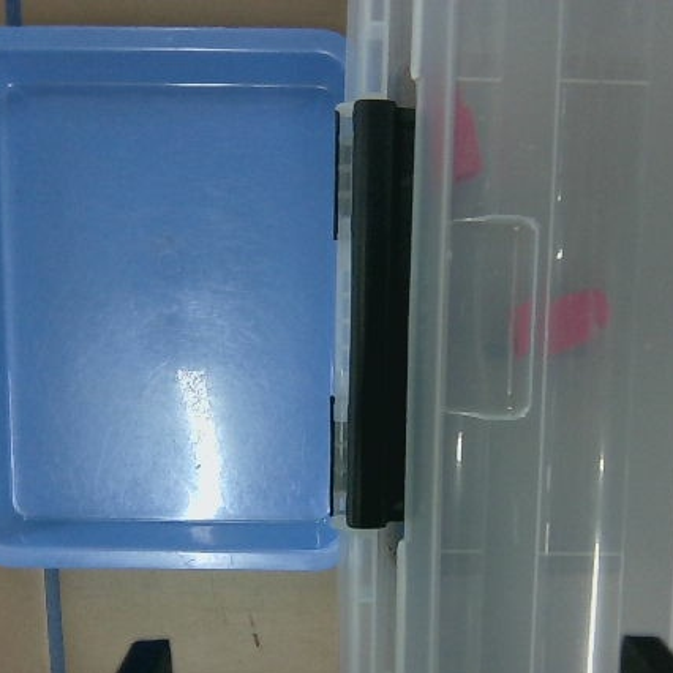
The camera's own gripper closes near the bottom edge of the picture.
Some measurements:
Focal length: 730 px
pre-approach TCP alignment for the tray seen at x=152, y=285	left by 13.8 centimeters, up by 8.7 centimeters
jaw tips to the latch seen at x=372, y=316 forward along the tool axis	15.5 centimeters
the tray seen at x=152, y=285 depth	47.8 centimeters
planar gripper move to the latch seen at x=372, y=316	left by 0.1 centimeters, up by 6.9 centimeters
